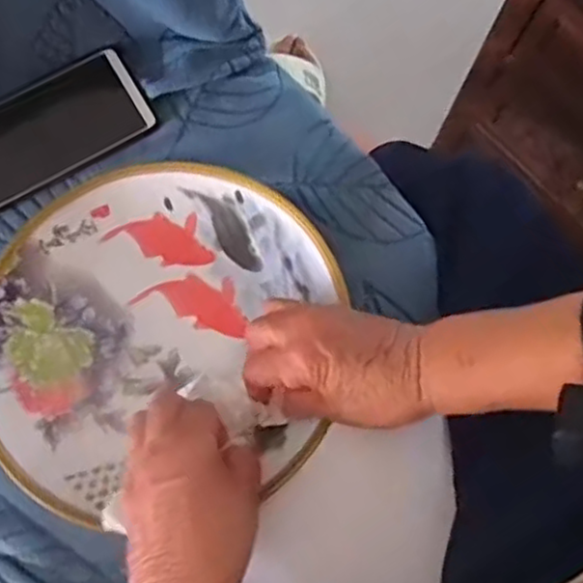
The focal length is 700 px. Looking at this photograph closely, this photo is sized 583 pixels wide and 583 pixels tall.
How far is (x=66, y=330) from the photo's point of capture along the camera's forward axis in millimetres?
493

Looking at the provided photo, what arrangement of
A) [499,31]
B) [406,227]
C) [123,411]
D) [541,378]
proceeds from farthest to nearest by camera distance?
[499,31], [406,227], [123,411], [541,378]

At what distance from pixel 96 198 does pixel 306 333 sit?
215mm

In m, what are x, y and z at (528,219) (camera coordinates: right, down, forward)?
(0.311, -0.095, 0.919)

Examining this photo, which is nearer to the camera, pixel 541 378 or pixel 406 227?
pixel 541 378

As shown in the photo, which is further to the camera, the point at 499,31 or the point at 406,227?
the point at 499,31

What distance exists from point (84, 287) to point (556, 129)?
567 mm

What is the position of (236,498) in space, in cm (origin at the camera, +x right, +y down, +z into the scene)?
(-3.1, 11.8, 40.2)

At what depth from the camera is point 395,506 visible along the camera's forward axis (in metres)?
0.428

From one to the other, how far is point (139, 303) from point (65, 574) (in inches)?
7.20

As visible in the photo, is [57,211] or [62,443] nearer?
[62,443]

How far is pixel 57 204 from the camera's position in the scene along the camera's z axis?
520mm

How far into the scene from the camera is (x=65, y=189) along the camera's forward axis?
1.742 ft

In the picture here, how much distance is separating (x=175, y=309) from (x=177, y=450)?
0.442ft

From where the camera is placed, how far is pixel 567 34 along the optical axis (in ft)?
2.285

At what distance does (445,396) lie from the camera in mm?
382

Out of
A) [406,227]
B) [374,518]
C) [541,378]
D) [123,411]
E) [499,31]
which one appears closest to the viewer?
[541,378]

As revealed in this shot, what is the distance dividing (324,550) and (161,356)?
169mm

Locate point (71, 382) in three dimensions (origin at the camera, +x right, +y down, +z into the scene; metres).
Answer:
(-0.151, 0.063, 0.480)

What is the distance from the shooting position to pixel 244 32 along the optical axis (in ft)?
1.822

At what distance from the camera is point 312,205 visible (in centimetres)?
53.7

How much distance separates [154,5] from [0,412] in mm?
309

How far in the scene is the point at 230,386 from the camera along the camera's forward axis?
1.543 feet
